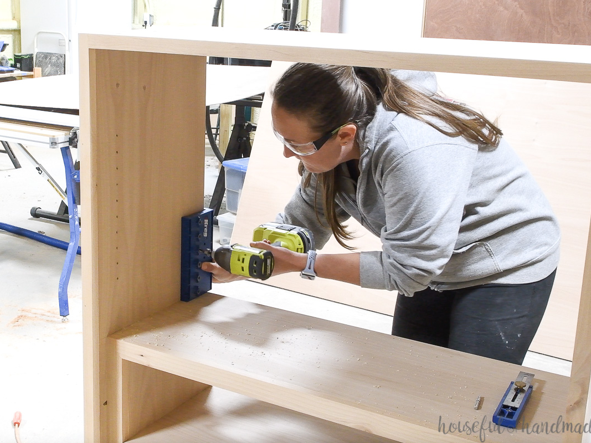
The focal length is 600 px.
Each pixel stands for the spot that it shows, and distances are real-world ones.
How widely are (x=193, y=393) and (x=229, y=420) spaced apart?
127 mm

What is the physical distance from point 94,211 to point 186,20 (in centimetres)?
521

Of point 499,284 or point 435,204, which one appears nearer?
point 435,204

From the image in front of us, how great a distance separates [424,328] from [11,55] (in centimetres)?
652

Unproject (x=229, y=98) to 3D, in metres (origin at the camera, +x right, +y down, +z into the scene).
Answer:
(-0.31, -0.58, 2.82)

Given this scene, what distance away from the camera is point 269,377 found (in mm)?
905

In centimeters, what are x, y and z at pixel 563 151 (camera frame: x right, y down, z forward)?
(106, -28, 235)

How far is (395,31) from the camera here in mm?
3633

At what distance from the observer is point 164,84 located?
106cm

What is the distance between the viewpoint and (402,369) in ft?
3.17

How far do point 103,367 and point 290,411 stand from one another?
429mm

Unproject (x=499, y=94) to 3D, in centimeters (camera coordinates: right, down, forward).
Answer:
(87, -54, 252)

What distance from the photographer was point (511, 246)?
122 cm

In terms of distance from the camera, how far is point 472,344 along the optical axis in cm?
125

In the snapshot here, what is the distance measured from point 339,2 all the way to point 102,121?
10.6 ft

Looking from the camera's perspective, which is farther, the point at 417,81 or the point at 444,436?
the point at 417,81

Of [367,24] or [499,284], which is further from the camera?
[367,24]

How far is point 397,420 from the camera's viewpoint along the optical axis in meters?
0.82

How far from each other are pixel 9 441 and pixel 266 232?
3.30ft

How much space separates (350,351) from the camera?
1017 millimetres

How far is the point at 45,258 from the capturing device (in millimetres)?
3035

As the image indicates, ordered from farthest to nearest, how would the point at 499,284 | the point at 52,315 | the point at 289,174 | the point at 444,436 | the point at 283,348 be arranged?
1. the point at 289,174
2. the point at 52,315
3. the point at 499,284
4. the point at 283,348
5. the point at 444,436

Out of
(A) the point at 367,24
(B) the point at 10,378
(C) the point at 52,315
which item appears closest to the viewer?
(B) the point at 10,378
